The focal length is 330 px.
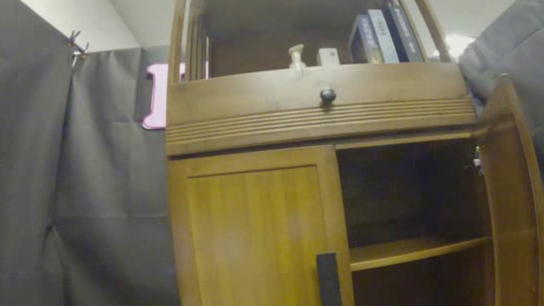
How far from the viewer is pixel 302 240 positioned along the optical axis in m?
0.478

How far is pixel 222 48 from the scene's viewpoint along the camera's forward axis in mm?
1046

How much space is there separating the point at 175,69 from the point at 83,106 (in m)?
0.898

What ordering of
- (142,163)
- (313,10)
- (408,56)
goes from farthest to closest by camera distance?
1. (142,163)
2. (313,10)
3. (408,56)

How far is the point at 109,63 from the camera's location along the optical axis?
4.503ft

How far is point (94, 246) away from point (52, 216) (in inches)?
8.25

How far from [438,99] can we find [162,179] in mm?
1010

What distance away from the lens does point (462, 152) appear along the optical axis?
60.4 centimetres

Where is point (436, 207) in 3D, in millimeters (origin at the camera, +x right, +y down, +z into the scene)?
(426, 158, 745)

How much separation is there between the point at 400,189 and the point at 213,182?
581 millimetres

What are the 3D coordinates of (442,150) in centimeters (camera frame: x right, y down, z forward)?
(37.3, -1.1, 63.6)

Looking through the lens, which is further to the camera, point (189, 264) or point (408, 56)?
point (408, 56)

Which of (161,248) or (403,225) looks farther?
(161,248)

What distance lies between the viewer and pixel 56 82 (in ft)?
3.954

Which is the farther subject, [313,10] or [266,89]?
[313,10]

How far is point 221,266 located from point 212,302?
70 millimetres

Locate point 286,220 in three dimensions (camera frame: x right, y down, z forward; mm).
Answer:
(22, 119, 488)

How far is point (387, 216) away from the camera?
2.757ft

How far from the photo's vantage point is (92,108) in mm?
1244

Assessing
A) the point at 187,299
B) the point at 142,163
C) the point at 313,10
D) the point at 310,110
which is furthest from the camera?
the point at 142,163

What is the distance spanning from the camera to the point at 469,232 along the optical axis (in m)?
0.582

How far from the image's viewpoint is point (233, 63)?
1028 mm

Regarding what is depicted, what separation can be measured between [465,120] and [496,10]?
219.9 cm
